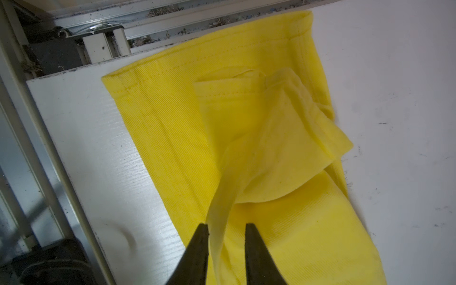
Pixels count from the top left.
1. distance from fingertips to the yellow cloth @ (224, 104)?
~0.109 meters
